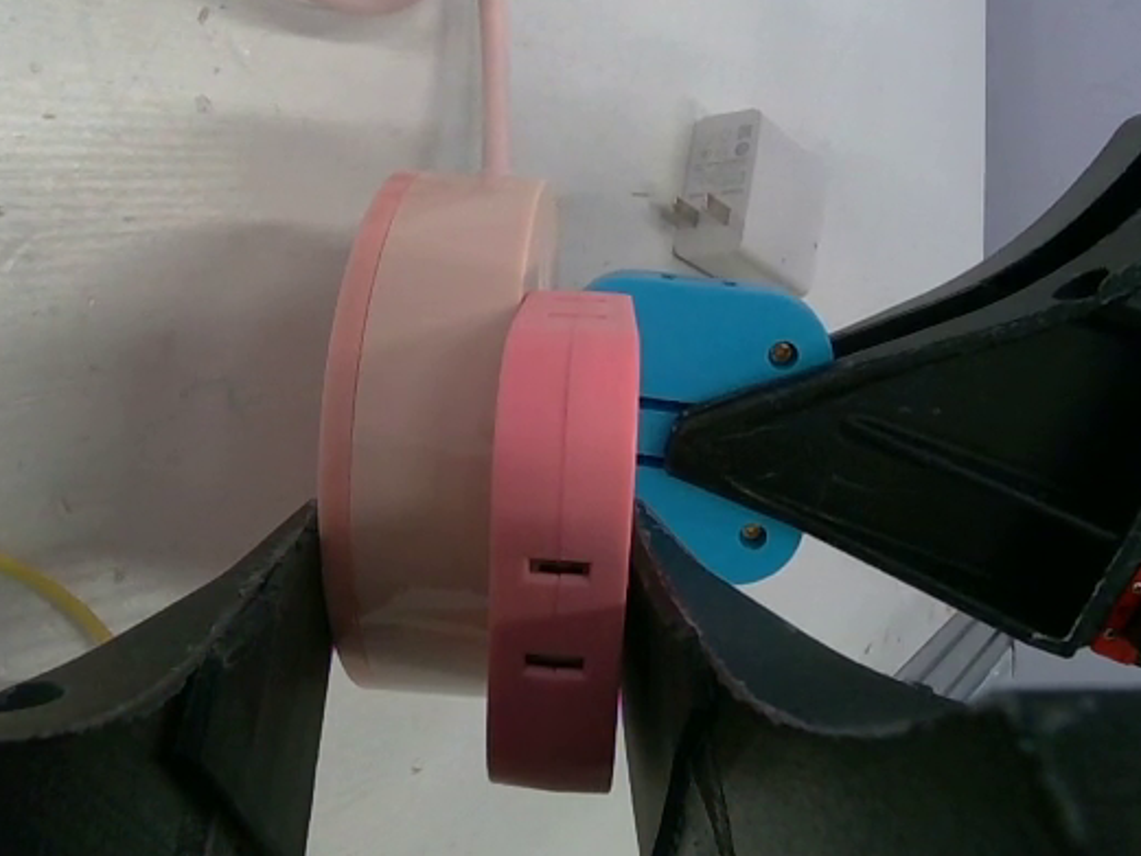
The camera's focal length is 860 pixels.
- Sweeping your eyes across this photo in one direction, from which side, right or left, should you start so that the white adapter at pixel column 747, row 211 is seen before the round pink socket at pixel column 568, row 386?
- Right.
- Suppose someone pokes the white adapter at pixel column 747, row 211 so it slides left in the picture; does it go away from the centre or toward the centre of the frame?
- Toward the centre.
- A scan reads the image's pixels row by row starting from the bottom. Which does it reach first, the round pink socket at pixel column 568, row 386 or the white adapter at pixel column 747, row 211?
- The round pink socket.
